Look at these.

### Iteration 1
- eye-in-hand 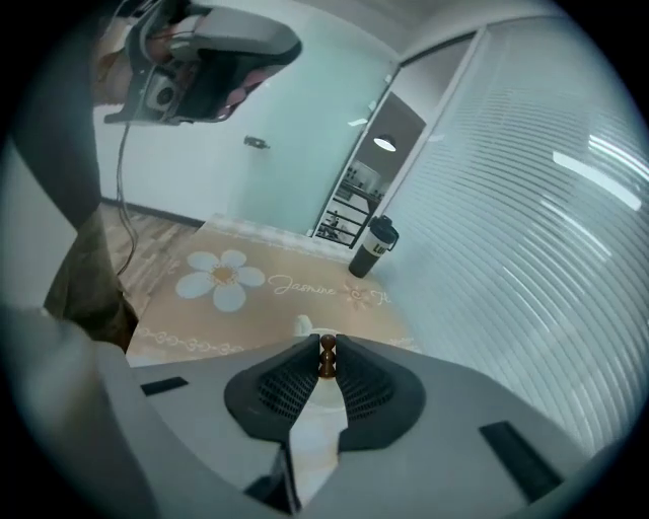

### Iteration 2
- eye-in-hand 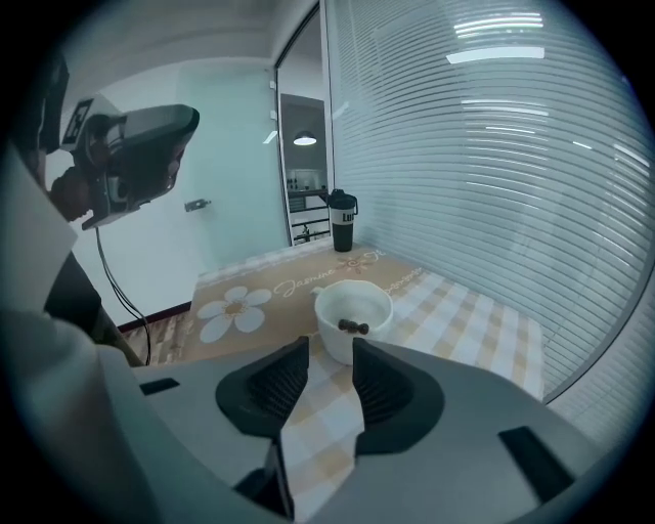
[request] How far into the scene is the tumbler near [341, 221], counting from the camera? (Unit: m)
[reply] 0.518 m
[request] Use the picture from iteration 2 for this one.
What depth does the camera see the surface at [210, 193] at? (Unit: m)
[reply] 1.135 m
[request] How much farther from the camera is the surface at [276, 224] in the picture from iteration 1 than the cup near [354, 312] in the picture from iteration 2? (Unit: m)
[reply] 1.424 m
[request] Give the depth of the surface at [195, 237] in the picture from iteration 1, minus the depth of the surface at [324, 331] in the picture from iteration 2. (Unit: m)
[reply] 0.138 m
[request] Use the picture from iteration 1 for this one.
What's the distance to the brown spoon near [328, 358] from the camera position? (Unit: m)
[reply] 0.100 m
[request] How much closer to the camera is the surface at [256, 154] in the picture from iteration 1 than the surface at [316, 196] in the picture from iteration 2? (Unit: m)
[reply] 0.942 m
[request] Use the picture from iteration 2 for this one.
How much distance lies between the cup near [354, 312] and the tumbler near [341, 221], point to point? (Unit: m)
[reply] 0.351 m
